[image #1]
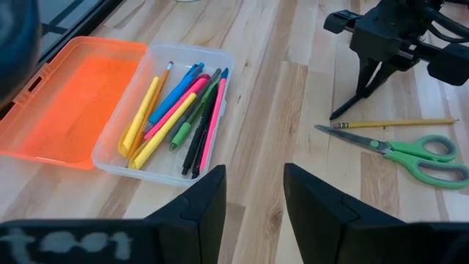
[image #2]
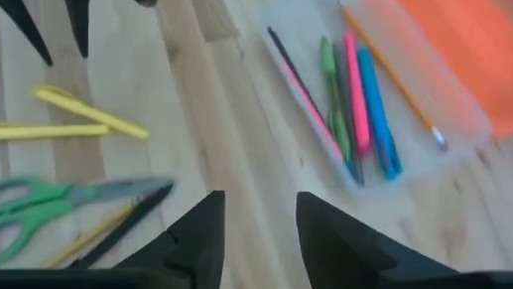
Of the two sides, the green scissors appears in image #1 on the right.
